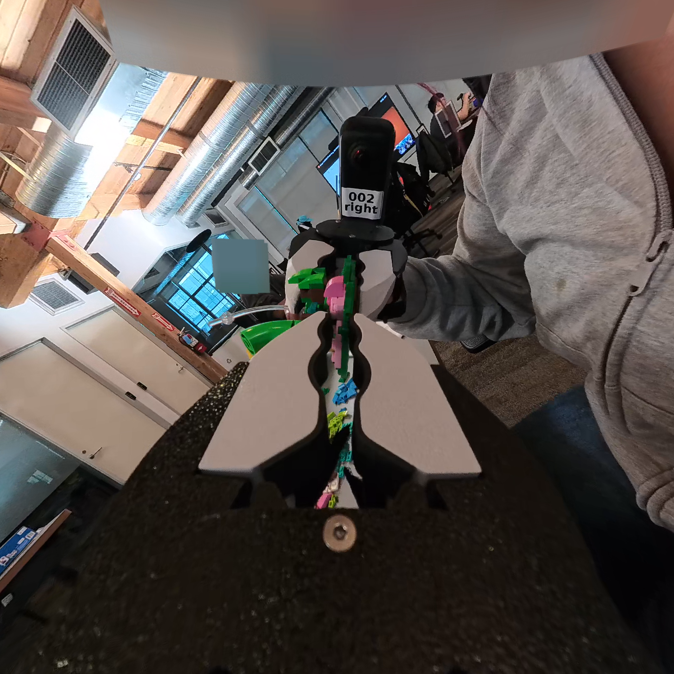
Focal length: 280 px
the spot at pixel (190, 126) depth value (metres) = 4.49
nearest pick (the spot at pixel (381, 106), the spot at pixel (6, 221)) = spot at pixel (6, 221)
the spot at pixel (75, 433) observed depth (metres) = 3.39
